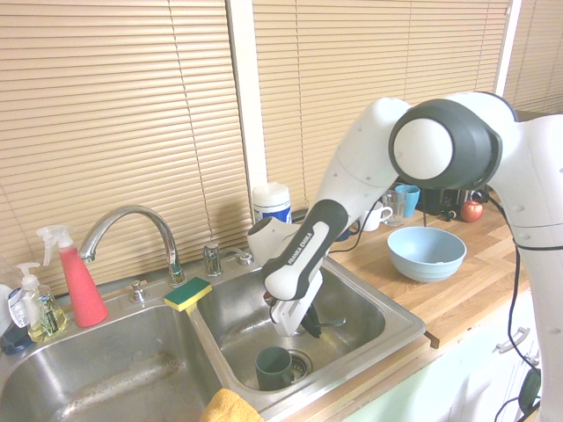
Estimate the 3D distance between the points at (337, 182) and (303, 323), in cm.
45.4
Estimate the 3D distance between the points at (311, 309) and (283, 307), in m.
0.124
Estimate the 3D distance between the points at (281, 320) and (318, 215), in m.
0.322
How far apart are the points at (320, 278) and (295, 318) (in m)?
0.147
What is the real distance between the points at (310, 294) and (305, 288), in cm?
22.6
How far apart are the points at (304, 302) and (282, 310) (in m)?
0.087
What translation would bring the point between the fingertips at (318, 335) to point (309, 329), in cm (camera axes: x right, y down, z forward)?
-2.5, -2.4, -2.3
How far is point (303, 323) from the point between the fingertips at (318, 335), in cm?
6.8
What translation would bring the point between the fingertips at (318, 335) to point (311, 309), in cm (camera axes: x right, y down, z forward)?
-1.8, -7.5, -2.5
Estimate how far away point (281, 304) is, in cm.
79.5
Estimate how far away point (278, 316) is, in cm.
78.0
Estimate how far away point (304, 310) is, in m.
0.848
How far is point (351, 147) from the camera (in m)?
0.528
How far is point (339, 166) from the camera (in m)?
0.552
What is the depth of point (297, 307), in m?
0.829
